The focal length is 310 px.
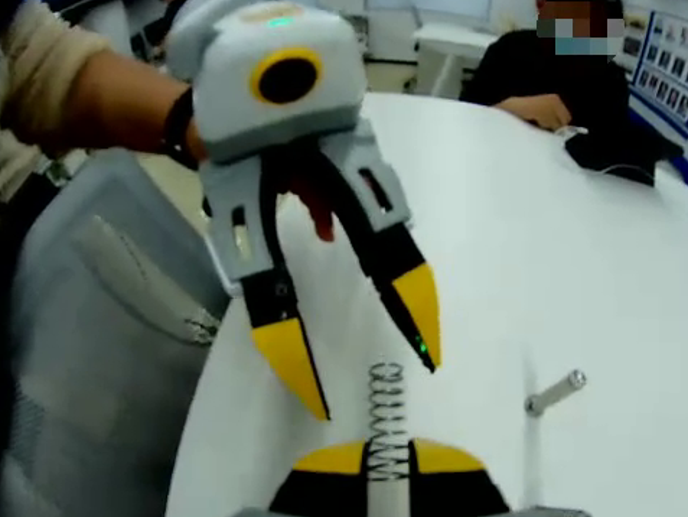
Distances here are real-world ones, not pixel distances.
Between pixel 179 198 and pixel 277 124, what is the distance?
86.03 inches

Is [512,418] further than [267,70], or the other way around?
[512,418]

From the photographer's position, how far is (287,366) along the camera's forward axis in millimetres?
116

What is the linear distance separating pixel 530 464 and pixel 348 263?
0.693ft

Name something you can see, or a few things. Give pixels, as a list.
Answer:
- spring [385,425]

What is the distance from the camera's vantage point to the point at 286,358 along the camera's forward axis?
4.58 inches

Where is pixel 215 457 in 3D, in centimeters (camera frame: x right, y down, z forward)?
(-9.3, 12.8, 16.0)

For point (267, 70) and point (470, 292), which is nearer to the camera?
point (267, 70)

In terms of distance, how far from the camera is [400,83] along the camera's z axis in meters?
3.11

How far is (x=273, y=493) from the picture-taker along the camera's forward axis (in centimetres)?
14.3

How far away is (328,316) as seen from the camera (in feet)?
0.74

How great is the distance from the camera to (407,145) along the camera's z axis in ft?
1.31

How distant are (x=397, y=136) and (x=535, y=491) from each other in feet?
1.46

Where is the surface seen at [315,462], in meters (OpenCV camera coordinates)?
(-0.011, 0.060, 0.076)

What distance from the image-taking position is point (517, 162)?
1.207 feet

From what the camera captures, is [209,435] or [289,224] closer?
[209,435]

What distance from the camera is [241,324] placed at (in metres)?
0.23

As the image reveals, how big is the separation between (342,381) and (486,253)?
0.17 meters
